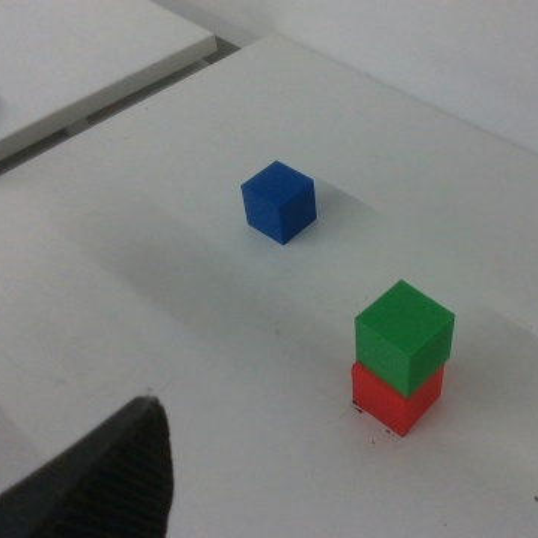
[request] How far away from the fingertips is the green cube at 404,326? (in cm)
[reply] Close to 34cm.
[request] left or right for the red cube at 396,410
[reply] Right, I think.
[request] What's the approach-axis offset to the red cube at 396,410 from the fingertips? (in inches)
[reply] 13in more.
